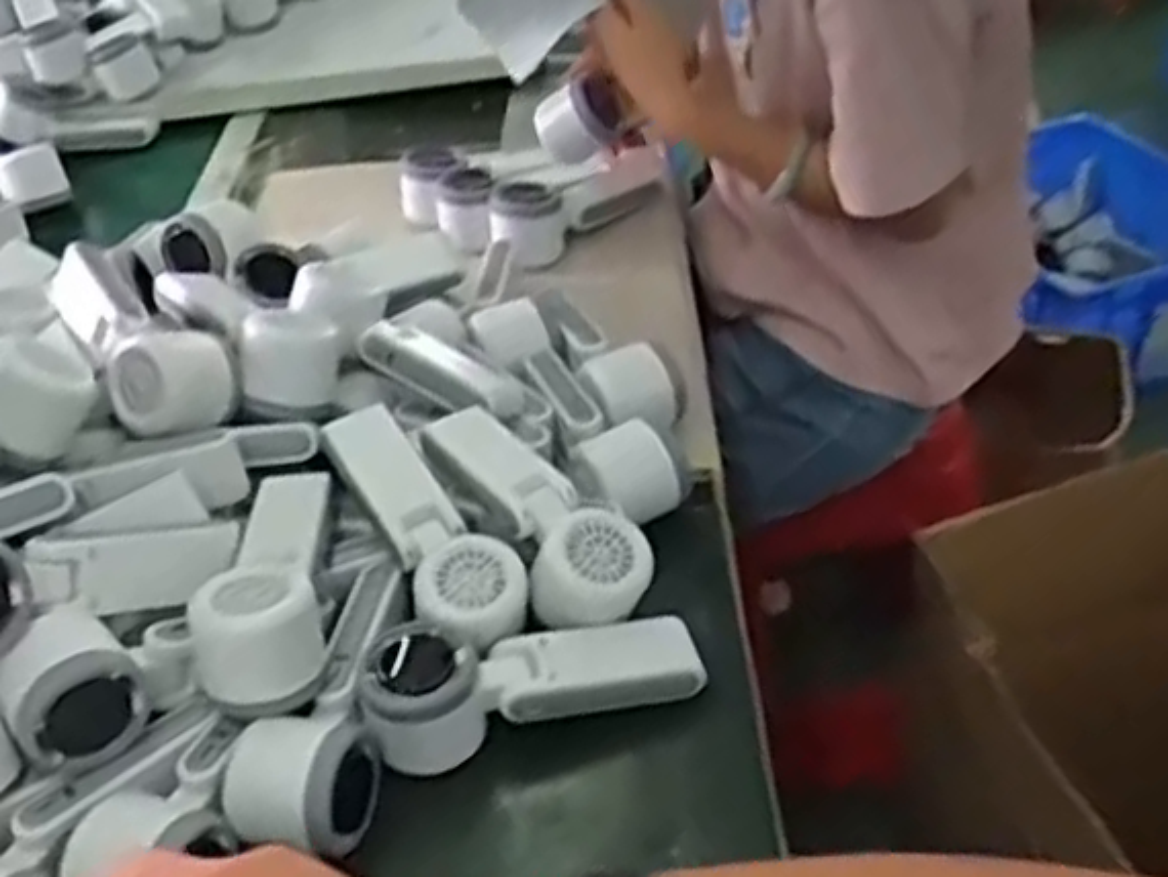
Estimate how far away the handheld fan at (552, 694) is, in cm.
62.2
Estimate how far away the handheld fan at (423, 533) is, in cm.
67.4
